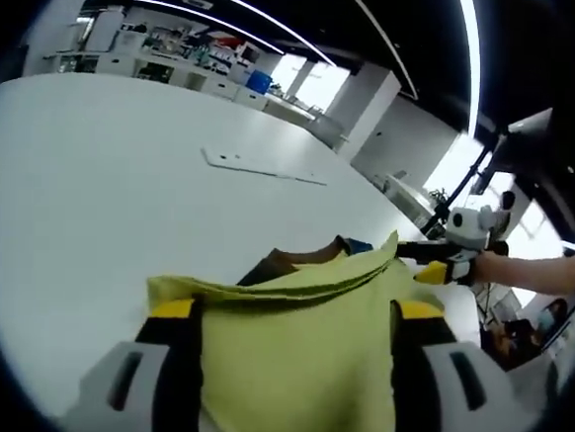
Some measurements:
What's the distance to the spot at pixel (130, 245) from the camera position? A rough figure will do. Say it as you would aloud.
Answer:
Thirteen centimetres.
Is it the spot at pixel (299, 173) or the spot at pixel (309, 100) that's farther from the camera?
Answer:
The spot at pixel (309, 100).
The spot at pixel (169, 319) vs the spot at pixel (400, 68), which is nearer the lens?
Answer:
The spot at pixel (169, 319).
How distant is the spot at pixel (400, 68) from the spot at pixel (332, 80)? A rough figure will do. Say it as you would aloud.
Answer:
Two hundred twenty-seven centimetres.
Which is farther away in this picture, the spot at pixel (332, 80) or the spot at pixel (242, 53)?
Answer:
The spot at pixel (332, 80).
